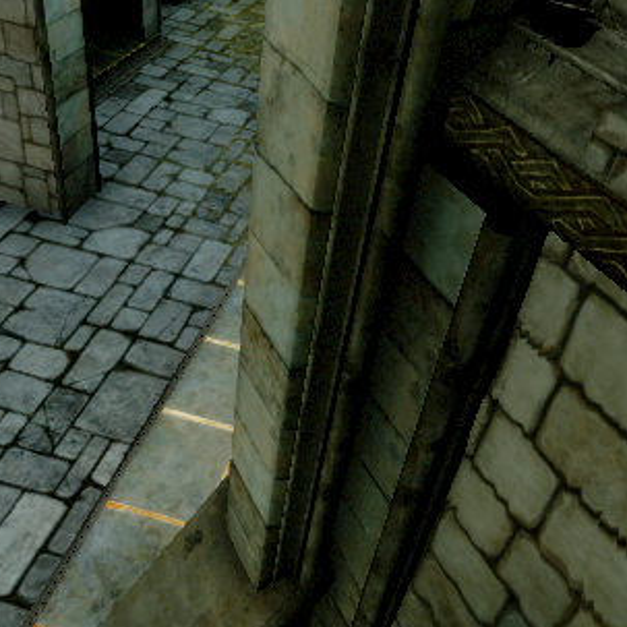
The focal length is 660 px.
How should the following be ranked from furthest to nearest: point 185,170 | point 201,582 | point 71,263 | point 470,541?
1. point 185,170
2. point 71,263
3. point 201,582
4. point 470,541

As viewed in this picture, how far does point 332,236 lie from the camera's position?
193cm

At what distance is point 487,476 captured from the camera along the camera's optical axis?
2.10 m

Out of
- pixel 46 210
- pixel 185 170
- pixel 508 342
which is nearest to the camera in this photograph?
pixel 508 342

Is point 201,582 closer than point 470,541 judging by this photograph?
No

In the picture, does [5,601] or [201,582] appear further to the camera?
[5,601]

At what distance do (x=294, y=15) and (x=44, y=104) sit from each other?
842 cm

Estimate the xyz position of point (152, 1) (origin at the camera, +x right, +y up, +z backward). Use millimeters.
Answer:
(-3544, 6948, -14295)

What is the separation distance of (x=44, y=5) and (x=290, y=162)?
7.66m

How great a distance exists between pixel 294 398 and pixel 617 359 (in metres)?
1.24

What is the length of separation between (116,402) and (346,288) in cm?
649

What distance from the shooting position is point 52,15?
8242 mm

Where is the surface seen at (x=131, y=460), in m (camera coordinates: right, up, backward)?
(-1.83, -1.45, -7.49)

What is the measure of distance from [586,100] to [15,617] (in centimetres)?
661

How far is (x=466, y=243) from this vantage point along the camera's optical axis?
1753 mm

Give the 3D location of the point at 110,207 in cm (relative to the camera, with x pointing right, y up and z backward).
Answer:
(-309, 171, -1060)

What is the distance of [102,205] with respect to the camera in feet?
34.8

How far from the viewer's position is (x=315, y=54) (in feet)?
5.30

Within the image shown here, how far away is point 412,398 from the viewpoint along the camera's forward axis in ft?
7.34

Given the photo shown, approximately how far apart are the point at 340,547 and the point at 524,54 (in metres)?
2.34

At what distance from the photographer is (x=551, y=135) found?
1469 millimetres

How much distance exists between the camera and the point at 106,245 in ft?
32.7
